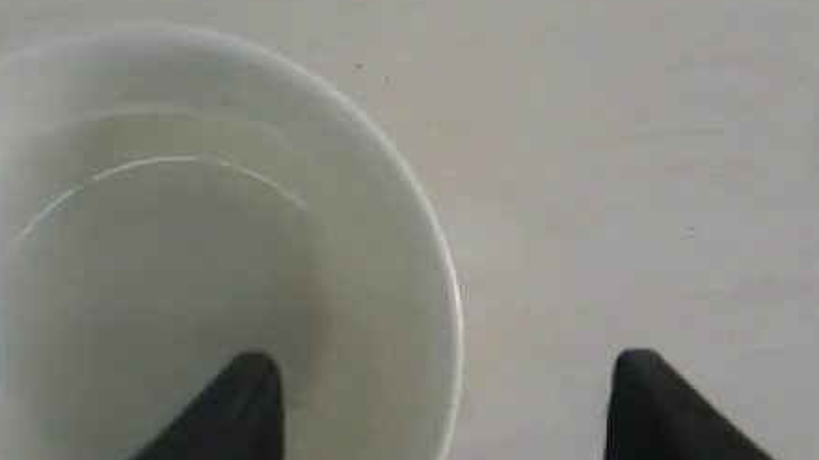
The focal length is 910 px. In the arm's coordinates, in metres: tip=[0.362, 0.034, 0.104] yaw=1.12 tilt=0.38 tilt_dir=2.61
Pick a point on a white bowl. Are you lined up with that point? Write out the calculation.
White bowl: pixel (118, 209)
Going straight down, the gripper lands at: (433, 338)
Gap right in the image ≈ -0.076 m
Gap up in the image ≈ 0.023 m
Image right, in the arm's axes = (cos(yaw), sin(yaw)) = (cos(1.12), sin(1.12)) = (0.436, 0.900)
Image up, in the arm's axes = (-sin(yaw), cos(yaw)) = (-0.900, 0.436)
Move = gap right × image right + gap up × image up = -0.076 × (0.436, 0.900) + 0.023 × (-0.900, 0.436) = (-0.054, -0.058) m
Goal = tip + move = (0.362, 0.034) + (-0.054, -0.058) = (0.308, -0.024) m
Length of the move = √((-0.054)² + (-0.058)²) = 0.079 m
Lined up (within 0.02 m)? 0.079 ≥ 0.02, so no
